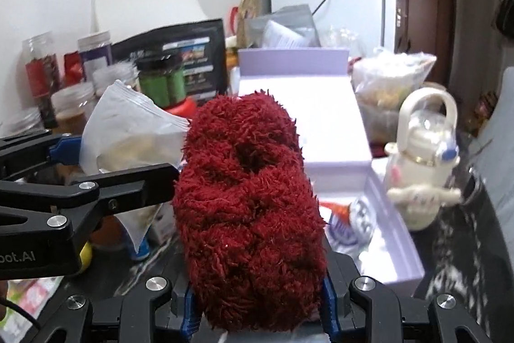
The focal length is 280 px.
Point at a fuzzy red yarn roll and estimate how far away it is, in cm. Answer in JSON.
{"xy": [249, 223], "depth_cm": 7.7}
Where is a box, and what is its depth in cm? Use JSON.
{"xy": [307, 80], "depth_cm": 53.5}
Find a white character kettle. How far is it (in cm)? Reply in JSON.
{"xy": [424, 156], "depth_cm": 30.0}
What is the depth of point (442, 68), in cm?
314.0
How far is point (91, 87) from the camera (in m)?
0.292
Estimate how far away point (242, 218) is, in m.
0.077
